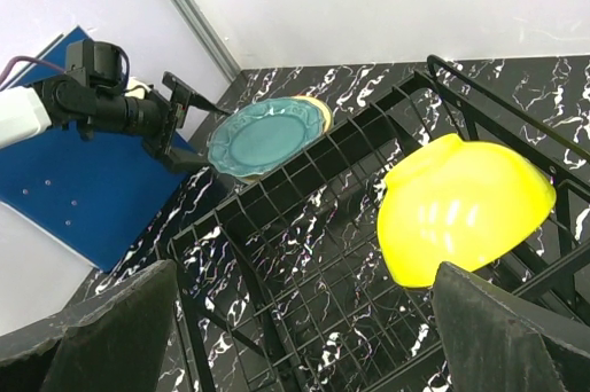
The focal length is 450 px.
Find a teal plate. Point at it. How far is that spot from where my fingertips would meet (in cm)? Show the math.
Where the fingertips would meet: pixel (299, 272), depth ~ 14.9 cm
Teal plate: pixel (269, 131), depth ~ 80.7 cm
Forward = object depth - fingertip depth = 80.7 - 14.9 = 65.8 cm
Right of the fingertips ~ -6.3 cm
Down from the fingertips ~ -16.7 cm
Distance = sqrt(forward**2 + right**2 + down**2) = sqrt(65.8**2 + (-6.3)**2 + (-16.7)**2) = 68.2 cm
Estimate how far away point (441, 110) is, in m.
0.692
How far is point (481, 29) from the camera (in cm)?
68.1
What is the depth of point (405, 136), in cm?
59.9
